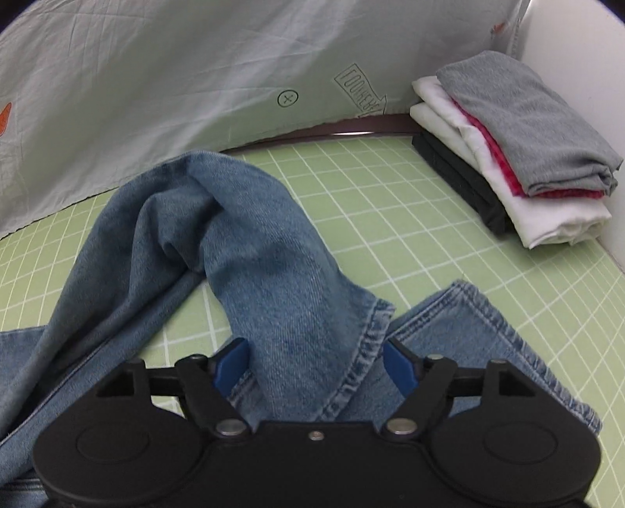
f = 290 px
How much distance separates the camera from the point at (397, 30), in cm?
Approximately 29.1 cm

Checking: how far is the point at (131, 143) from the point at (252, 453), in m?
Approximately 0.412 m

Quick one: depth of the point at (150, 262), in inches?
Approximately 7.6 in

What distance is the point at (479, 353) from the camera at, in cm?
Approximately 19.5 cm

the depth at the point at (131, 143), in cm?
Approximately 30.7 cm

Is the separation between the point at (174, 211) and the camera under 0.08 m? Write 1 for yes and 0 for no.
0

